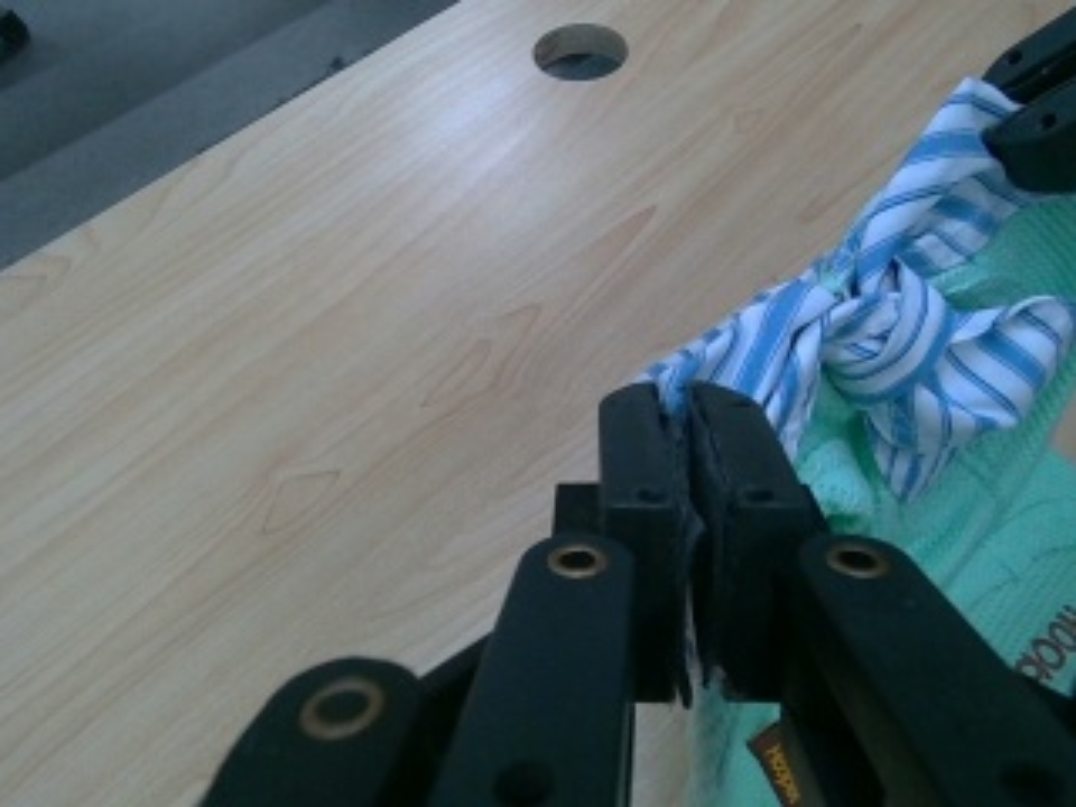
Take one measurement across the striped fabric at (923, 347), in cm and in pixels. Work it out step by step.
Physical size ≈ 4.2 cm
Endpoints: (835, 250), (998, 430)
Apparent size = √((998 - 835)² + (430 - 250)²) = 243 px
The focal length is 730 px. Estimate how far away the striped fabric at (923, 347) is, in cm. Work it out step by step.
Distance = focal length × physical size / apparent size = 730 × 4.2 / 243 = 12.6 cm
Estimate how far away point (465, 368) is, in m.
0.278
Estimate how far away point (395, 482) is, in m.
0.254
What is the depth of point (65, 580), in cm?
23.9
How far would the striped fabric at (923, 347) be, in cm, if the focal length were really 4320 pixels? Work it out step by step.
Distance = focal length × physical size / apparent size = 4320 × 4.2 / 243 = 74.7 cm
